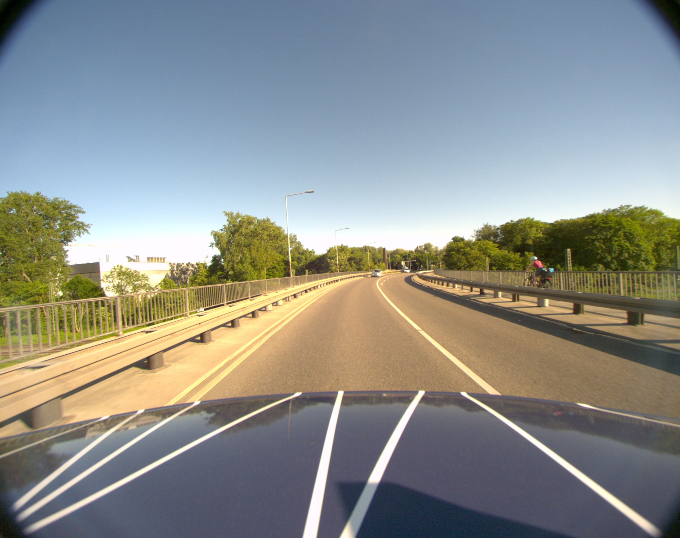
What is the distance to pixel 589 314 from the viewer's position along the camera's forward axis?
7.08 meters

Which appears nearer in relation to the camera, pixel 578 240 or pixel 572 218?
pixel 578 240

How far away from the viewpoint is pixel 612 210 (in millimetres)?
73725

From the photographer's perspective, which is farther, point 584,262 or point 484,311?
point 584,262

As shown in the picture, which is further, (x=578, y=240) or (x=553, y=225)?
(x=553, y=225)

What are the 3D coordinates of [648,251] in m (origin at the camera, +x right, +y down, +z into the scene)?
(81.16, -5.46, 63.17)

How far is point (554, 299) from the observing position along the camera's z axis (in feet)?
23.6

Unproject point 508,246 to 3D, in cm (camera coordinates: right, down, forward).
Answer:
(5488, -823, 7862)

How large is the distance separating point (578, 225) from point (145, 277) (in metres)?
119

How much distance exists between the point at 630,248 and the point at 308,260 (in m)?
86.5

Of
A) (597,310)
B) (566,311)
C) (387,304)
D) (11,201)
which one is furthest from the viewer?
(11,201)

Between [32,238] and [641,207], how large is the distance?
16565cm

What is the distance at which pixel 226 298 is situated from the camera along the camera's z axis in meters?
11.0

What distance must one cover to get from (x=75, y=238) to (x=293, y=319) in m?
103

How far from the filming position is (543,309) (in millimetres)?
7932

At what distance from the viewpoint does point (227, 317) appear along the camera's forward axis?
5298 mm

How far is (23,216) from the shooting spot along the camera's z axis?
195 ft

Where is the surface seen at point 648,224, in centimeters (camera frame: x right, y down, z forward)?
(9061, -1382, 7041)

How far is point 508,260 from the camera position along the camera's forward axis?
69.6 m

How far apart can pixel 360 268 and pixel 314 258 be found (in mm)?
17478

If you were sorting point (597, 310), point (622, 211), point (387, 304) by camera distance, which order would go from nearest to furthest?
point (597, 310), point (387, 304), point (622, 211)

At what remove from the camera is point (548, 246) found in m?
75.8

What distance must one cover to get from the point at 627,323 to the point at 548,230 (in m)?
97.7
